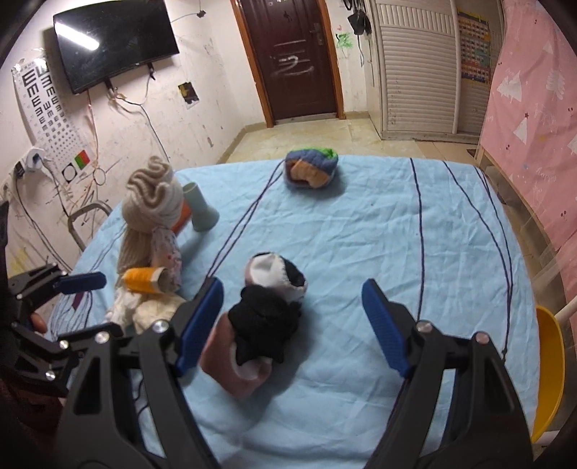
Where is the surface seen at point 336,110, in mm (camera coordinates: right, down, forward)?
(497, -1318, 2215)

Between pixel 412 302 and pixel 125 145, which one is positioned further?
pixel 125 145

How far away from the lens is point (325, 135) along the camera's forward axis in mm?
1974

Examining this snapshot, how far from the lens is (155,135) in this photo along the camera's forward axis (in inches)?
44.43

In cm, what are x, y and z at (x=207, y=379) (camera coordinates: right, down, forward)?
(-5.7, 10.3, 11.7)

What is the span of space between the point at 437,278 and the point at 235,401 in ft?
0.536

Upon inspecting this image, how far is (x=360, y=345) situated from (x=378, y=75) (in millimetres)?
1874

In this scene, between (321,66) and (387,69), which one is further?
(321,66)

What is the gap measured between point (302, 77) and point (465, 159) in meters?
1.801

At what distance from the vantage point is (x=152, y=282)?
0.428 ft

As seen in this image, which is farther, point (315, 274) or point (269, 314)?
point (315, 274)

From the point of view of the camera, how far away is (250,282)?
131 millimetres

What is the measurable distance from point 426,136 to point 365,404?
6.944ft

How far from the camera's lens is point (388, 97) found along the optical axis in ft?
4.769

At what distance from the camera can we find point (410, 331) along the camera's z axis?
70 mm

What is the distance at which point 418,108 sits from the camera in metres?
1.454

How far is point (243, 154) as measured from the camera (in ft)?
6.713

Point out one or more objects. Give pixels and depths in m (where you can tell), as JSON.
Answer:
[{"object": "grey-green cup", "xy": [200, 209], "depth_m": 0.214}, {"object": "yellow chair", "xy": [548, 364]}]
